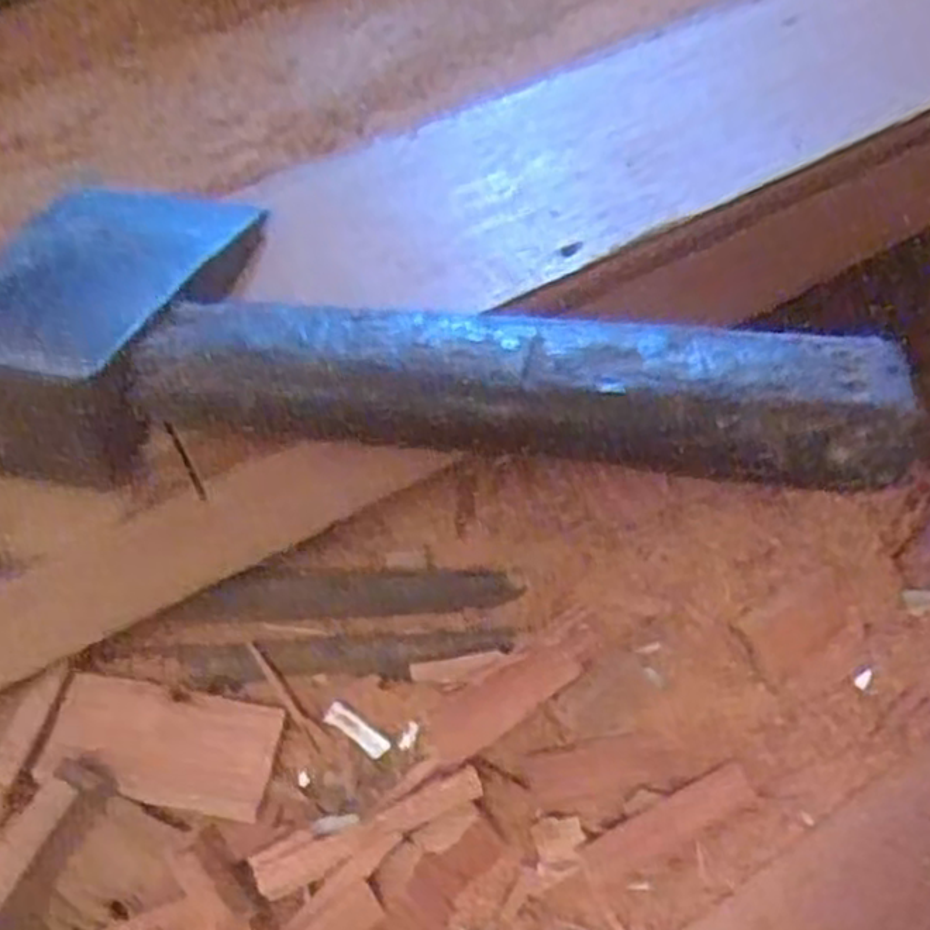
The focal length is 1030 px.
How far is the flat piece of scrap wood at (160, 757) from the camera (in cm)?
28.5
